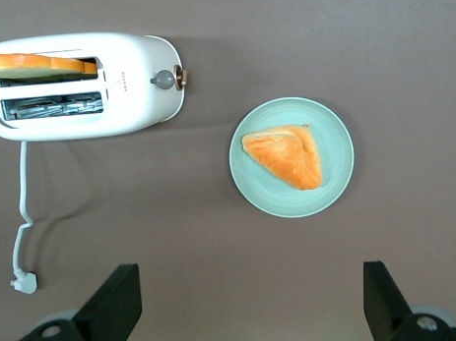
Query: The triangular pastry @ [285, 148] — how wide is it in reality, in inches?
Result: about 3.7 inches
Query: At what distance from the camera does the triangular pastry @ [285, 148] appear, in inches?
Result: about 23.0 inches
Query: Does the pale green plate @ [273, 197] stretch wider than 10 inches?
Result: no
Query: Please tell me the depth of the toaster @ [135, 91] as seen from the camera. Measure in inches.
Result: about 18.0 inches
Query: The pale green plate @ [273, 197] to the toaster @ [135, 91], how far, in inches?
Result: about 11.3 inches
